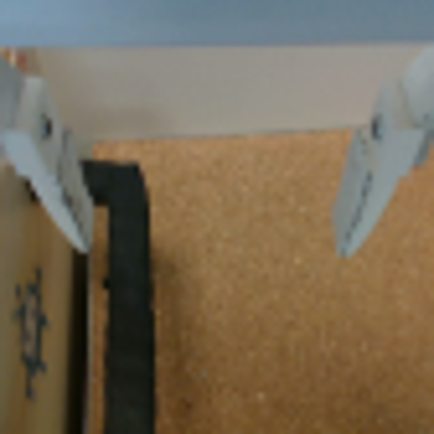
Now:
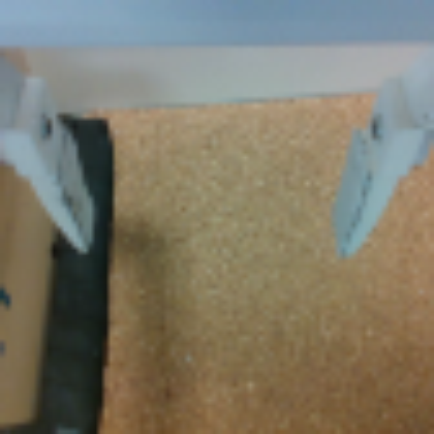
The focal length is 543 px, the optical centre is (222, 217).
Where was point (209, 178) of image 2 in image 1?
[213, 205]
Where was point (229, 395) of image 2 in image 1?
[241, 405]
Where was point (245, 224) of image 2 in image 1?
[248, 249]
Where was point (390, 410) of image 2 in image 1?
[383, 416]
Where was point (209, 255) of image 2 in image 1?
[217, 277]
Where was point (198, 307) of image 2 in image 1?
[210, 325]
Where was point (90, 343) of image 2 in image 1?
[143, 365]
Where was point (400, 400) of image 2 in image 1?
[391, 406]
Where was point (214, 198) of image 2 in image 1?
[219, 224]
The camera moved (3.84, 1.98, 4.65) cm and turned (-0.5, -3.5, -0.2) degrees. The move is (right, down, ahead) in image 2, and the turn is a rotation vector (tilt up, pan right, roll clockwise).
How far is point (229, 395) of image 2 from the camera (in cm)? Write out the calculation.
In image 1: (241, 405)
Lens distortion: small
With the camera's turn undone = (241, 405) rotated by (0.5, 3.5, 0.2) degrees = (274, 401)
Disparity in x = 274 - 229 = 45 px
Pixels from centre = 274 - 222 = 52 px
Depth = (focal length · move right - pixels from centre · move ahead) / disparity = (543 · 3.84 - 52 · 4.65) / 45 = (2085.12 - 241.8) / 45 = 1843.32 / 45 = 41.0 cm
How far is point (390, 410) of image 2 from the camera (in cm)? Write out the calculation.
In image 1: (383, 416)
Lens distortion: small
With the camera's turn undone = (383, 416) rotated by (0.5, 3.5, 0.2) degrees = (419, 415)
Disparity in x = 419 - 390 = 29 px
Pixels from centre = 419 - 222 = 197 px
Depth = (focal length · move right - pixels from centre · move ahead) / disparity = (543 · 3.84 - 197 · 4.65) / 29 = (2085.12 - 916.05) / 29 = 1169.07 / 29 = 40.3 cm
